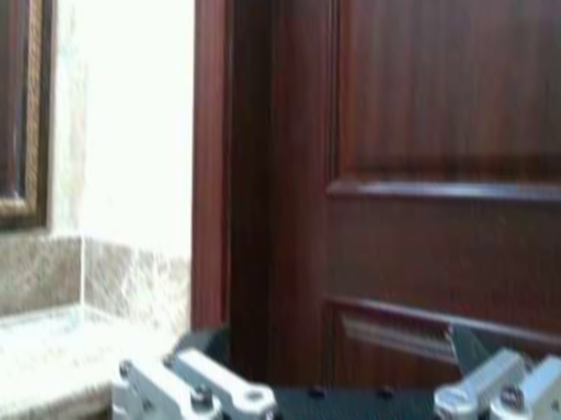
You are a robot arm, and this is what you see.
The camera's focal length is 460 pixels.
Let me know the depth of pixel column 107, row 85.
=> ~102.2 centimeters.
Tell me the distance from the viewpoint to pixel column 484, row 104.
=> ~60.1 centimeters.
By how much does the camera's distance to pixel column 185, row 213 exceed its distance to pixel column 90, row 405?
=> ~16.1 centimeters.
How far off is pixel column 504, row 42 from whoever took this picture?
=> ~58.2 centimeters.
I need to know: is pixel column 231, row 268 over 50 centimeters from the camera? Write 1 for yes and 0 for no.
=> 1
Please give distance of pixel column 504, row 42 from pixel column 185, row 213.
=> ~55.7 centimeters.
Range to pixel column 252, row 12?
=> ~79.1 centimeters.
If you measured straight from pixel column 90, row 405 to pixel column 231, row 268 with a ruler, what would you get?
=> ~24.9 centimeters.
